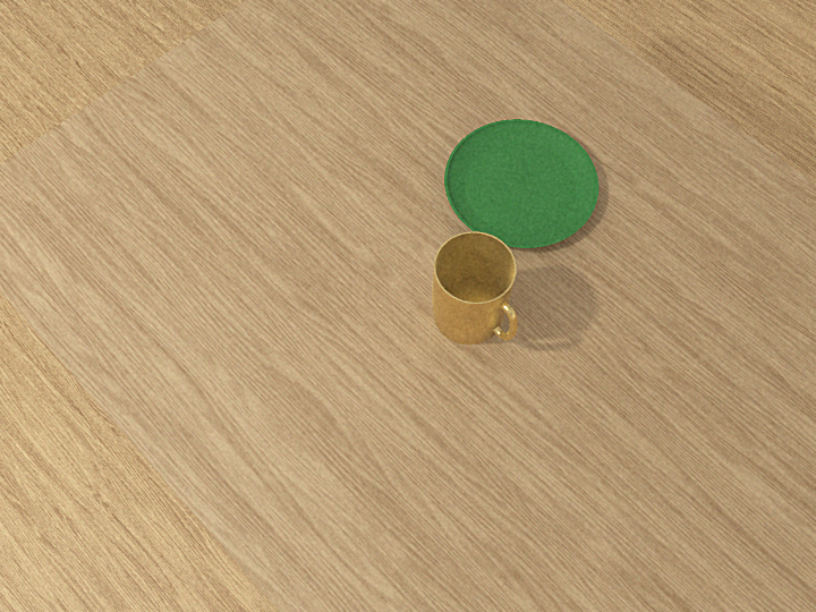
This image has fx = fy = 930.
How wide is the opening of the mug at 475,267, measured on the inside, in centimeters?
9.3
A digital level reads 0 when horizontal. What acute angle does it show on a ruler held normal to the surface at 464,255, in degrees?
1
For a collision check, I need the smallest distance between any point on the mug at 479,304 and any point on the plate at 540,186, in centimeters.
5.6
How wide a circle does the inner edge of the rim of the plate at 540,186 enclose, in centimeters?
20.4
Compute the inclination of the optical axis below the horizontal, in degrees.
63
